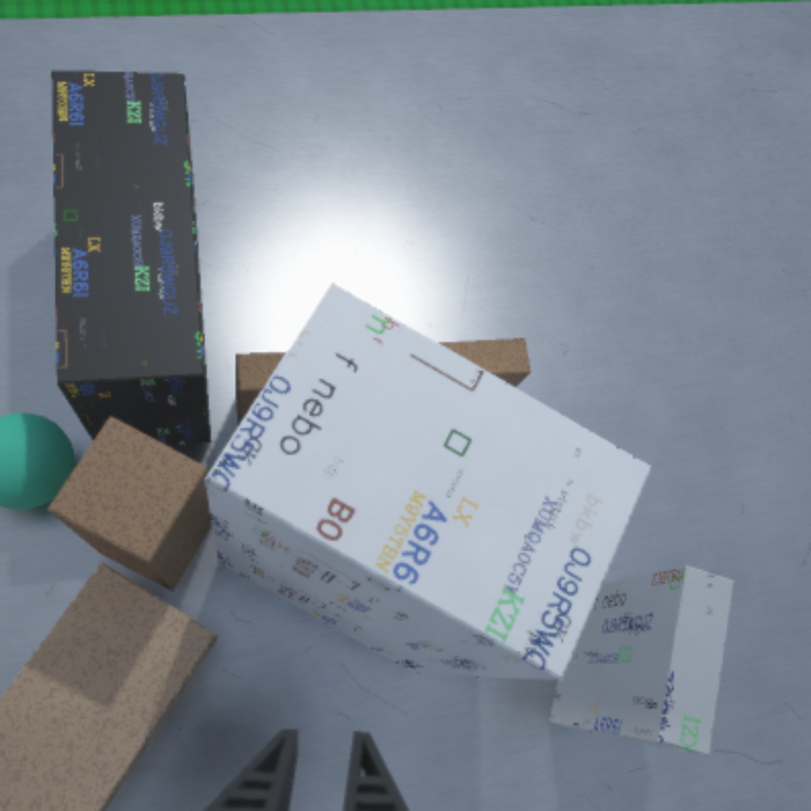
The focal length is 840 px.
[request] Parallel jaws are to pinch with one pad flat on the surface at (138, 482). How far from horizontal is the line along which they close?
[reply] 90 degrees
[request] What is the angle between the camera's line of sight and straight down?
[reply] 20 degrees
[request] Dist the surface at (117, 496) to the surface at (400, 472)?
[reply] 0.111 meters
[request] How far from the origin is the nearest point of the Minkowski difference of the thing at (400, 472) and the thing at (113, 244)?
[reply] 0.033 meters
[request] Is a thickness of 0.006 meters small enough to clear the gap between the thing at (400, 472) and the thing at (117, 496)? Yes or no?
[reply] yes
